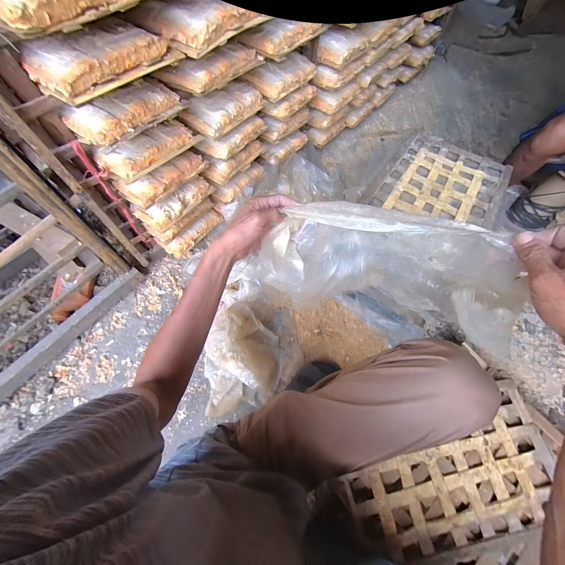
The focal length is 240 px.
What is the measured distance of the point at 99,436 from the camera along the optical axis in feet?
0.714

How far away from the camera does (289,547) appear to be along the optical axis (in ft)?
0.962

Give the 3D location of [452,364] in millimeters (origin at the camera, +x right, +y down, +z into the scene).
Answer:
(212, 102, 302)

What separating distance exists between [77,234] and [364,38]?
1101mm

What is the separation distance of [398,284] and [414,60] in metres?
1.462

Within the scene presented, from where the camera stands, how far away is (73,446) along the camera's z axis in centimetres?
19.7

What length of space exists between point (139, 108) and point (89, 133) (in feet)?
0.342

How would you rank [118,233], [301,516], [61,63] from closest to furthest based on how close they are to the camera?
[301,516] < [61,63] < [118,233]

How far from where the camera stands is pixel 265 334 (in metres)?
0.774

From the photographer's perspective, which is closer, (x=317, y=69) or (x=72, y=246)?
(x=72, y=246)

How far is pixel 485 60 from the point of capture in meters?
1.657

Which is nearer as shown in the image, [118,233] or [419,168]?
[118,233]

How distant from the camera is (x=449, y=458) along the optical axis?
60.2cm

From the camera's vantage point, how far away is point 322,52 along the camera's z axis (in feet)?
2.677

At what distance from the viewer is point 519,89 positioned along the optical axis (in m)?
1.537

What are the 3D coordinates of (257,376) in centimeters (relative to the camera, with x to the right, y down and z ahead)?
(-7.2, 26.9, 69.9)

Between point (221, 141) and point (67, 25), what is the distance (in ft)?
1.258

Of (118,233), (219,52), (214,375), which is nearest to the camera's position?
(219,52)

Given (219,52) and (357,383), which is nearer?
(357,383)

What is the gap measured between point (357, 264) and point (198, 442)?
45.7cm

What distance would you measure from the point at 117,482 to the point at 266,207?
15.28 inches

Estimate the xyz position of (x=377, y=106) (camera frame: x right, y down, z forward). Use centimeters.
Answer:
(49.8, -92.7, 128.0)

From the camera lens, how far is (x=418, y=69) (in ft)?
4.418
